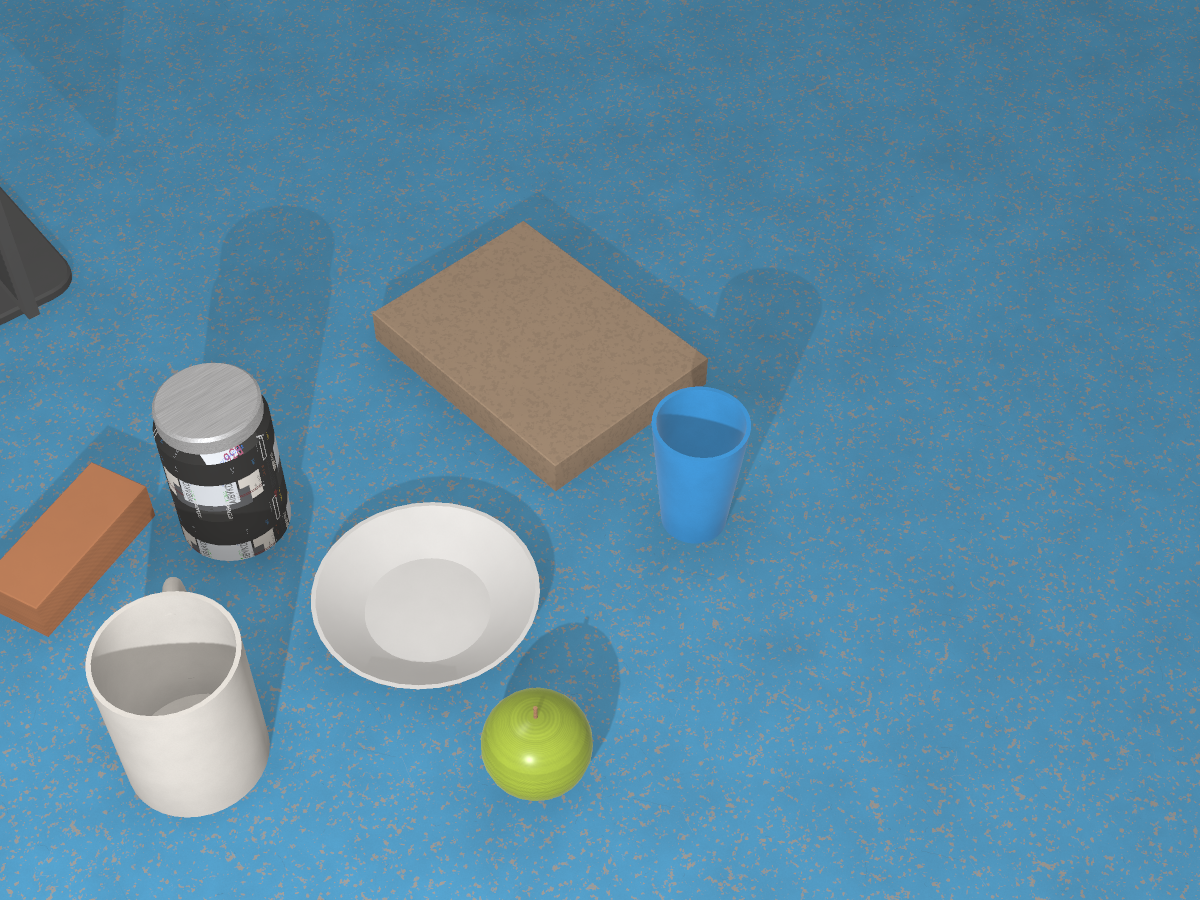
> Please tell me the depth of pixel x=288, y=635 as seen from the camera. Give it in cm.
109.4 cm from the camera.
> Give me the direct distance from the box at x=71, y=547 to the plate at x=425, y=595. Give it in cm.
Straight line: 23.5 cm.
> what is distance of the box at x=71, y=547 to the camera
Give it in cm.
109.7 cm from the camera.
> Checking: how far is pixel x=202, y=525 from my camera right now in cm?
I'd say 109.9 cm.
